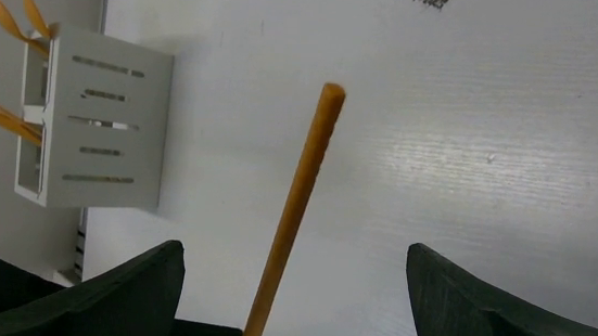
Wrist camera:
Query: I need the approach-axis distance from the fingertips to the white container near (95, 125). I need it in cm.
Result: 27.4 cm.
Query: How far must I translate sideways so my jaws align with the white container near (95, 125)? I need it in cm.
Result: Left: 22.9 cm.
